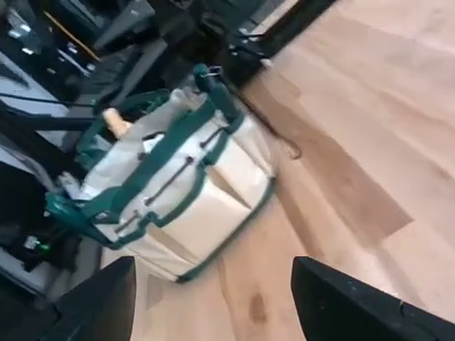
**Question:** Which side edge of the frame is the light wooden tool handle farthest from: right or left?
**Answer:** right

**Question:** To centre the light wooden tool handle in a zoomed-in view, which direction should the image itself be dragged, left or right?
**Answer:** right

